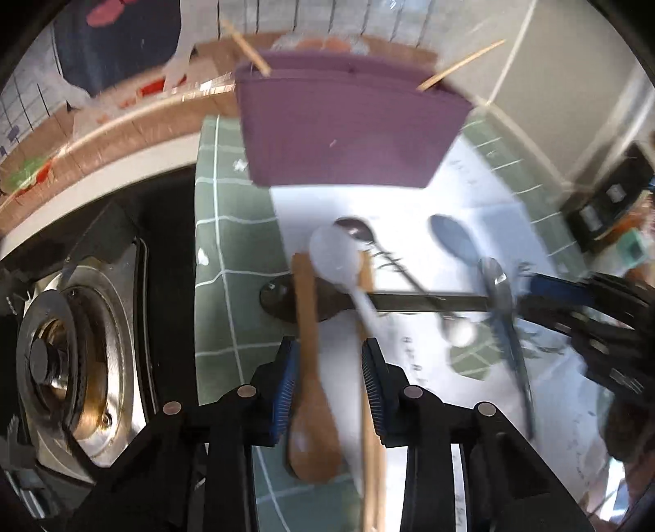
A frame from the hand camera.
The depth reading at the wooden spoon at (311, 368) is 14.4 cm.
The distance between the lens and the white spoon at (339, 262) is 17.9 cm.
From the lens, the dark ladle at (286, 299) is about 15.9 cm away.
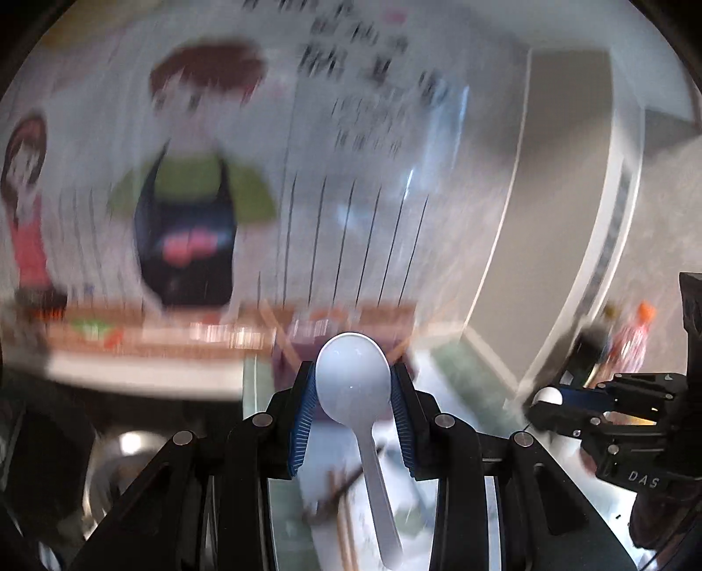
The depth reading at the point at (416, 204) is 39.5 cm.
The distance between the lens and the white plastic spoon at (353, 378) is 12.5 cm.
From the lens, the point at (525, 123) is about 35.0 cm away.
